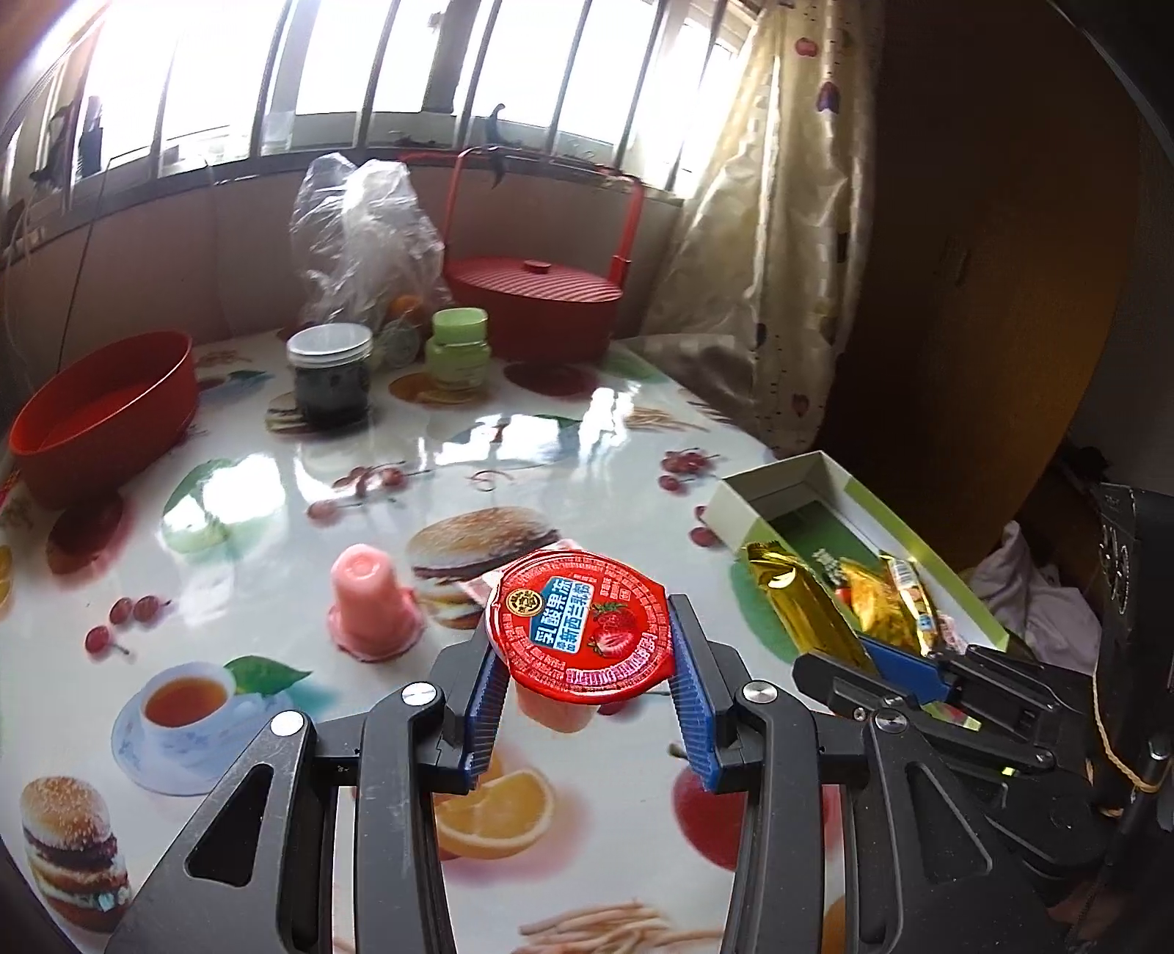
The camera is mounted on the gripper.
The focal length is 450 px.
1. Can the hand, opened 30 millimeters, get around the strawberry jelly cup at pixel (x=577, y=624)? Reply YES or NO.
NO
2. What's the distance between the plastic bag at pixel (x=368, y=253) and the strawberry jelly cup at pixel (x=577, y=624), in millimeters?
about 398 millimeters
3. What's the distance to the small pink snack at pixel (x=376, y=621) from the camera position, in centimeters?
about 17.9 centimeters
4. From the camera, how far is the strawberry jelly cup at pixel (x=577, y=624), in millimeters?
about 102 millimeters
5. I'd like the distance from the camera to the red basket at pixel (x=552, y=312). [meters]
about 0.435 meters
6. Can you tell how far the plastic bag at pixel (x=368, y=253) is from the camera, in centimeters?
about 34.0 centimeters
